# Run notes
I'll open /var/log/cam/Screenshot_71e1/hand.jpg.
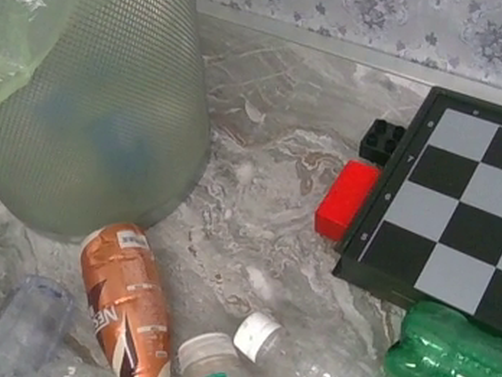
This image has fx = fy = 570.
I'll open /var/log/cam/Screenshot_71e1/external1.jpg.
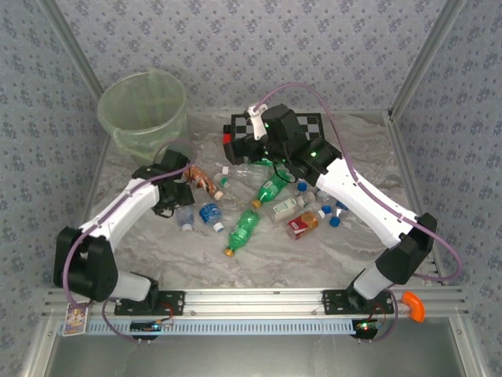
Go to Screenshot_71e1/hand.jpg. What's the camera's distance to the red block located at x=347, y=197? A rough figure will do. 46 centimetres.
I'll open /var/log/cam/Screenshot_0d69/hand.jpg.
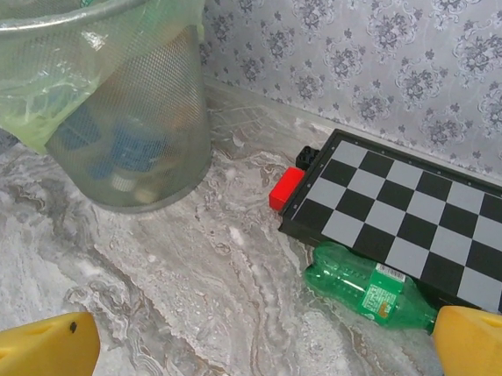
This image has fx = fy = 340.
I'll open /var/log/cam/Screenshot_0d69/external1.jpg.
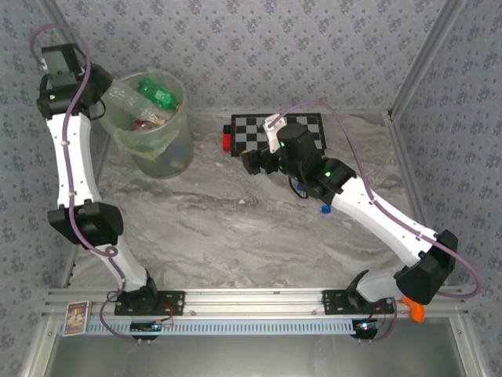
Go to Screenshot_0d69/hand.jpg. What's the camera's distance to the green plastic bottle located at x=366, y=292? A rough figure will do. 35 centimetres.
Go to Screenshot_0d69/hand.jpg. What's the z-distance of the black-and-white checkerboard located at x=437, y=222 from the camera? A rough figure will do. 41 centimetres.
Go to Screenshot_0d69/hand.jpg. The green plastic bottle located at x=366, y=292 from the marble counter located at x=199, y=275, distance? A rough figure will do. 20 centimetres.
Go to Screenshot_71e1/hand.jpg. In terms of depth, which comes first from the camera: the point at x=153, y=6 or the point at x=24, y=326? The point at x=153, y=6.
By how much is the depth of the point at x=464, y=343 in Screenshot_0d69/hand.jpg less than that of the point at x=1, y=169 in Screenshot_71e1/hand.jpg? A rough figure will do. 30 centimetres.
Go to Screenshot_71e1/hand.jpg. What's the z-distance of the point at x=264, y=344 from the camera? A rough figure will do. 38 centimetres.
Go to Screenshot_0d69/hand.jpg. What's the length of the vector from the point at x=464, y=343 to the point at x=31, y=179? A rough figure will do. 62 centimetres.
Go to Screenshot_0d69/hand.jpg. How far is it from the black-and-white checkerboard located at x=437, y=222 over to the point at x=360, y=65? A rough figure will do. 26 centimetres.
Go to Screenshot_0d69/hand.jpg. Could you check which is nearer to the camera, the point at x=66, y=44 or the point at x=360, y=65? The point at x=66, y=44.
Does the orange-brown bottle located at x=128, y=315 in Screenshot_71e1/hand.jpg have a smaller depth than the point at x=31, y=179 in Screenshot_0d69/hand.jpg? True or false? True.
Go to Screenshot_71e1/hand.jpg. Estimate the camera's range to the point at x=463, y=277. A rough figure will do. 40 centimetres.
